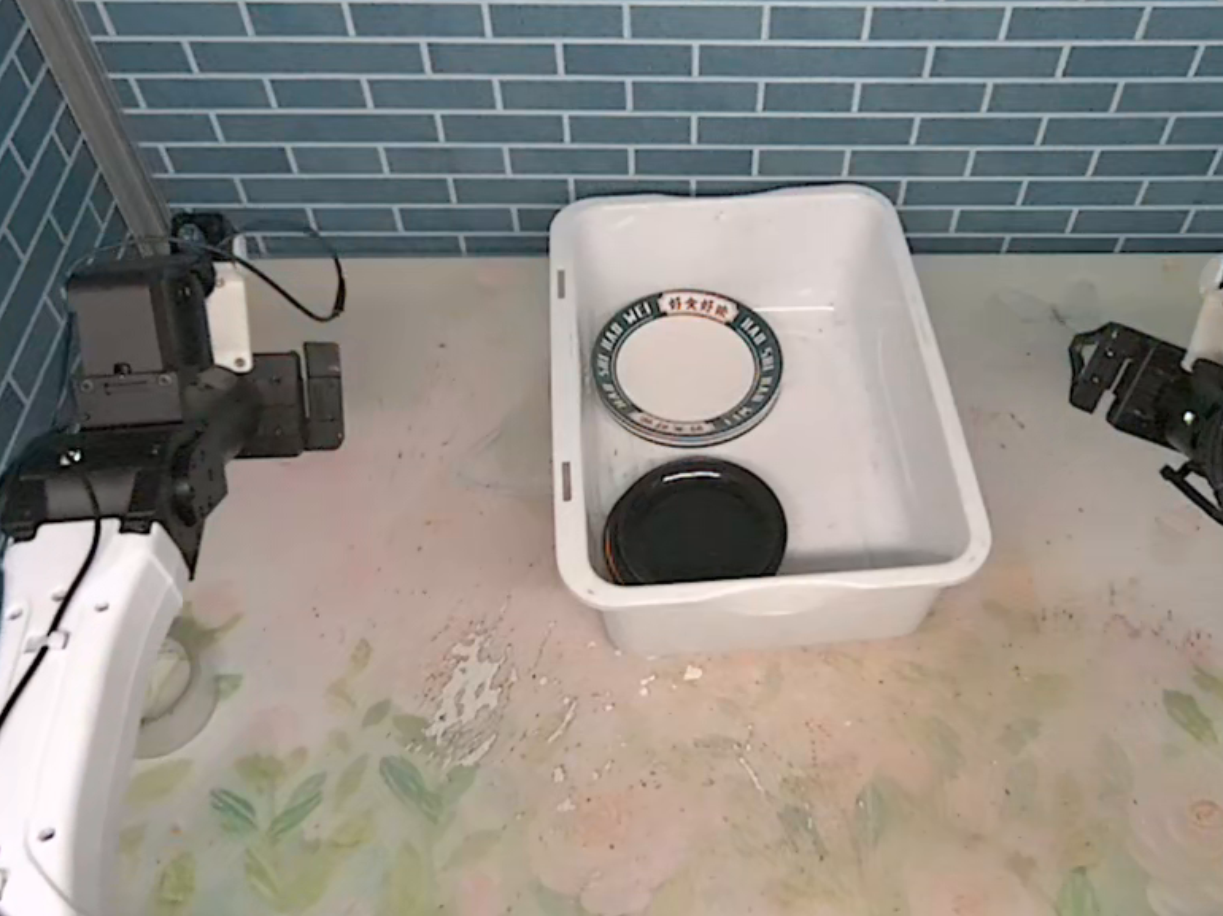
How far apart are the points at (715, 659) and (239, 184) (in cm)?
69.4
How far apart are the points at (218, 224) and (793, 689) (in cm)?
55.5
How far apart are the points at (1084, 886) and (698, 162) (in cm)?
72.3
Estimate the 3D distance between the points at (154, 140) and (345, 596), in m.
0.50
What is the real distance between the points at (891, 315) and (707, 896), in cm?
49.1
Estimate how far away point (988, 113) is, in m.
1.14
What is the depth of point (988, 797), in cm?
88.0
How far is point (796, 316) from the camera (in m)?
1.17
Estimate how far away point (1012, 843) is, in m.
0.86
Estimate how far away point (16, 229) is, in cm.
98.8
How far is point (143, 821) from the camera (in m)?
0.87
